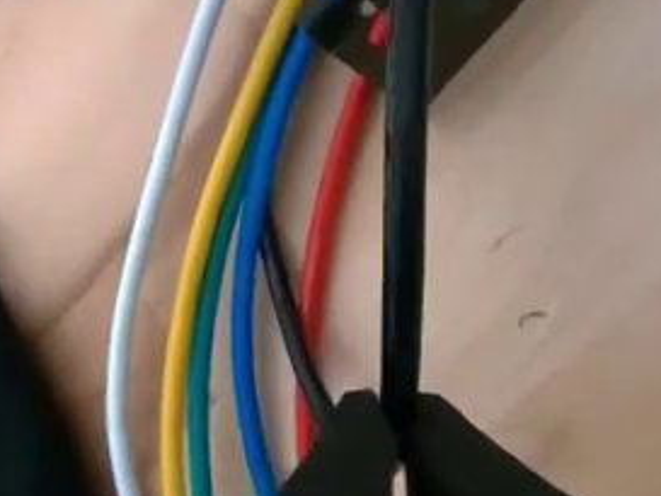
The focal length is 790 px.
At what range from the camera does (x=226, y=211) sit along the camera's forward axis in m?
0.167

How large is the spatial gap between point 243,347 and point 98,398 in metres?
0.045

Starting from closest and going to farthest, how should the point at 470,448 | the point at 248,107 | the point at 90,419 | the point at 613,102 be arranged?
the point at 470,448, the point at 613,102, the point at 248,107, the point at 90,419

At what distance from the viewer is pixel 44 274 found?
0.196m

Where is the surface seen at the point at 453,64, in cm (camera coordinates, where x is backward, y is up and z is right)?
(-15.4, 3.5, 2.4)

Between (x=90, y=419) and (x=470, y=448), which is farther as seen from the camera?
(x=90, y=419)

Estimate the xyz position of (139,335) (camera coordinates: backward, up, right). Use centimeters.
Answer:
(-18.3, -2.1, -4.5)

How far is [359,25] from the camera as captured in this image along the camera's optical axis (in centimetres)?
13.5

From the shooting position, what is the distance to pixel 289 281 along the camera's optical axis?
6.54 inches

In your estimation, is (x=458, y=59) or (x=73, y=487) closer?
(x=458, y=59)

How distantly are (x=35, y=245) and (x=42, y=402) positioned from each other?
0.133ft

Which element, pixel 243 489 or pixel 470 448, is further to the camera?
pixel 243 489

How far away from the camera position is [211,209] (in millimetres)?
165

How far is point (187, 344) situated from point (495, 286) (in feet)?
0.214

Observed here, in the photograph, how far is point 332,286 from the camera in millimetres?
164

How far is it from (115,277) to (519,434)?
0.100 metres

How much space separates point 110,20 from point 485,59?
0.311 feet

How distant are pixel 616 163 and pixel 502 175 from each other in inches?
0.81

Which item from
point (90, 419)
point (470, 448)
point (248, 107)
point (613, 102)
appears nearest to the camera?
point (470, 448)

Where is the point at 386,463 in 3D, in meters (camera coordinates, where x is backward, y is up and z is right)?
(-0.080, -0.022, 0.006)

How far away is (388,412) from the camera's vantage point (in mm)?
97

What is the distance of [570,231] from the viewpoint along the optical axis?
0.475ft

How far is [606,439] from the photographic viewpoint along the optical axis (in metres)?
0.139
